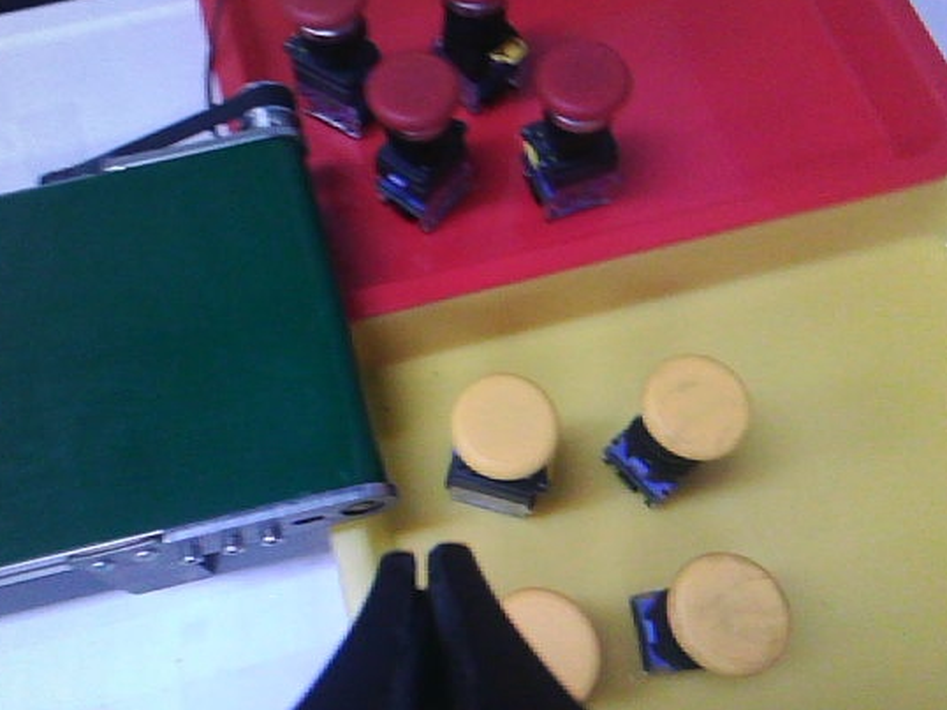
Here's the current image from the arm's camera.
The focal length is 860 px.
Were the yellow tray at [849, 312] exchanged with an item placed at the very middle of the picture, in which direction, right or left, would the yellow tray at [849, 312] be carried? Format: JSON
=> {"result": "left"}
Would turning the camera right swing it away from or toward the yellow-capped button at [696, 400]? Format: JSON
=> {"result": "toward"}
